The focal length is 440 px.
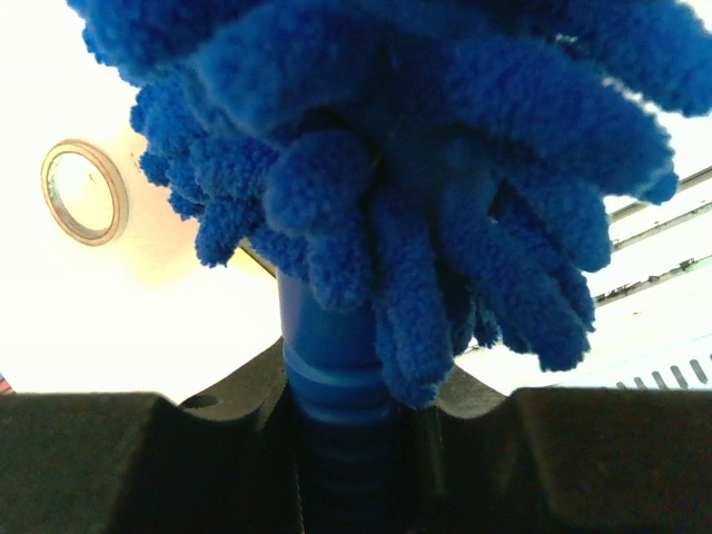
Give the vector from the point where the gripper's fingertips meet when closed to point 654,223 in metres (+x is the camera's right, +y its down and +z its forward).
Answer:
(0.177, -0.043, 0.105)

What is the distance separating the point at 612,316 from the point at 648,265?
0.039 metres

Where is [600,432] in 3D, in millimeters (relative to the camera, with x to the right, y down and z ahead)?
(18, 13, 33)

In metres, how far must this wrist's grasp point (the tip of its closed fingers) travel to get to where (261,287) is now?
0.229

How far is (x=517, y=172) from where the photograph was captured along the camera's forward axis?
6.1 cm

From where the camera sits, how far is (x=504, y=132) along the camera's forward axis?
0.056 meters

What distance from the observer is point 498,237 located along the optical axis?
0.064 meters

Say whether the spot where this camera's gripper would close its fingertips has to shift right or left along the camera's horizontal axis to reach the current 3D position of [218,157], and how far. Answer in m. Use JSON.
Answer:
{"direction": "left", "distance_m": 0.018}

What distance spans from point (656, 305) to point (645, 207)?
0.063m

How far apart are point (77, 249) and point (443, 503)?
0.463 meters

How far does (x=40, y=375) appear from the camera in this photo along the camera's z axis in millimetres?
519

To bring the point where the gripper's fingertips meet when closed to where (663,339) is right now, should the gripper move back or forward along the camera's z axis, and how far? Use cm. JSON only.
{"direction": "forward", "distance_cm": 12.3}

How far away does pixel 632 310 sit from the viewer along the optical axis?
0.899ft

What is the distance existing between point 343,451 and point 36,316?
53.4 centimetres

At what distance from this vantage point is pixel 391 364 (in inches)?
2.71

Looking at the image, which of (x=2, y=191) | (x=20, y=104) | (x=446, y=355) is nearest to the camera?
(x=446, y=355)

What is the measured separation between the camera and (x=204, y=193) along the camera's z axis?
7.0cm

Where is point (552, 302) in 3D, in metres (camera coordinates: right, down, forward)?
(0.029, 0.005, 0.064)

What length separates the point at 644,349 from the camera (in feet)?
0.911

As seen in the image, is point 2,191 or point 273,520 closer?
point 273,520

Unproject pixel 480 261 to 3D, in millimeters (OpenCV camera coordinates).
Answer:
(18, -1, 64)

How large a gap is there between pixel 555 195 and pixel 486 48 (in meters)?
0.022

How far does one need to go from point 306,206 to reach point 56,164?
439 mm

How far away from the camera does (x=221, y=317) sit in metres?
0.391

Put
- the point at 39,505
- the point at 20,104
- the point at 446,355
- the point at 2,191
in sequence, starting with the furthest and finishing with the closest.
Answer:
the point at 2,191, the point at 20,104, the point at 446,355, the point at 39,505

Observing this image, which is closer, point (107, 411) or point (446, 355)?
point (107, 411)

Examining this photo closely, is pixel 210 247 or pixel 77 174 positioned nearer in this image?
pixel 210 247
